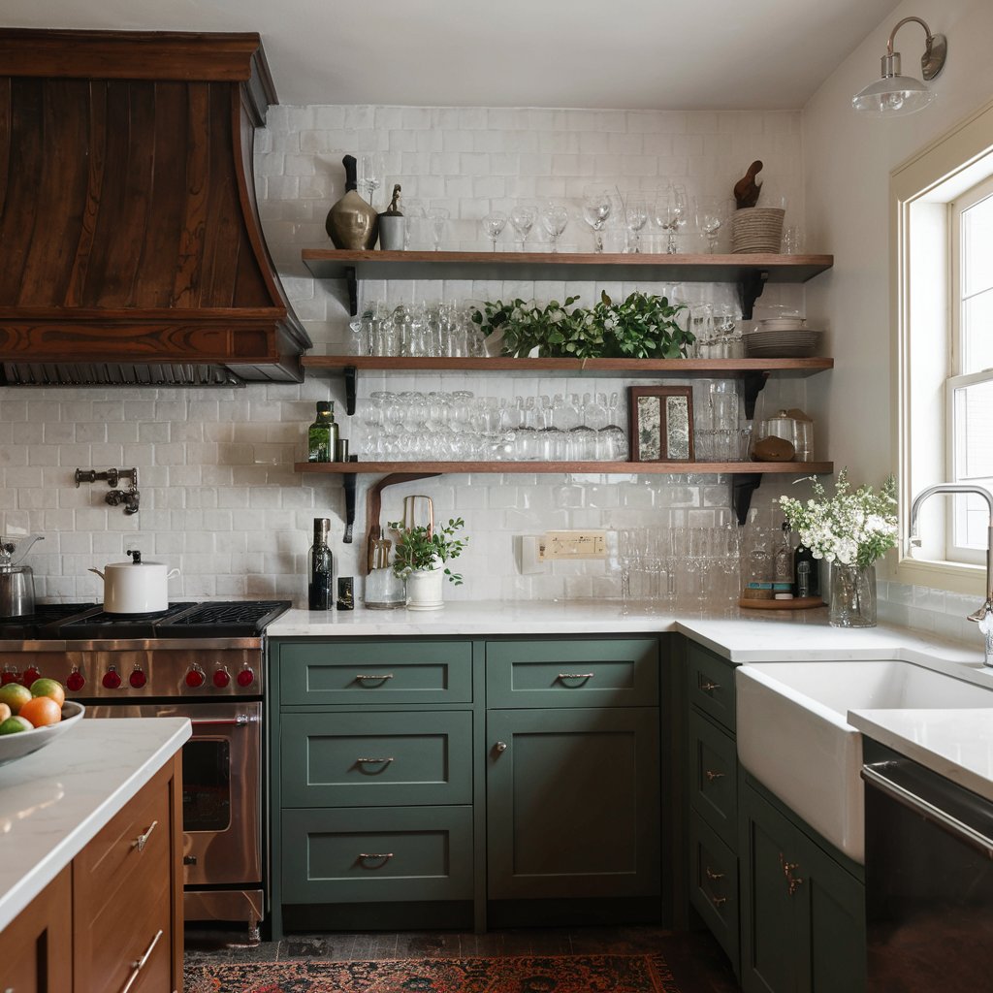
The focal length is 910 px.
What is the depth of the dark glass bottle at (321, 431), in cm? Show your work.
Opposite edges: (323, 400), (322, 463)
True size ≈ 22.2 cm
Size in the image = sqrt((323 - 322)^2 + (463 - 400)^2) = 63 px
Depth = focal length * true size / size in the image = 910 * 22.2 / 63 = 320.7 cm
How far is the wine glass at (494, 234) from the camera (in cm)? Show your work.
Opposite edges: (503, 213), (491, 249)
True size ≈ 14.2 cm
Size in the image = sqrt((503 - 491)^2 + (249 - 213)^2) = 38 px
Depth = focal length * true size / size in the image = 910 * 14.2 / 38 = 340.1 cm
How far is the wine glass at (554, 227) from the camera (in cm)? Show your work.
Opposite edges: (554, 203), (554, 252)
True size ≈ 18.2 cm
Size in the image = 252 - 203 = 49 px
Depth = focal length * true size / size in the image = 910 * 18.2 / 49 = 338.0 cm
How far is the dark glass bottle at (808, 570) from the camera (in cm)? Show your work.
Opposite edges: (800, 542), (801, 598)
True size ≈ 20.3 cm
Size in the image = sqrt((801 - 800)^2 + (598 - 542)^2) = 56 px
Depth = focal length * true size / size in the image = 910 * 20.3 / 56 = 329.9 cm
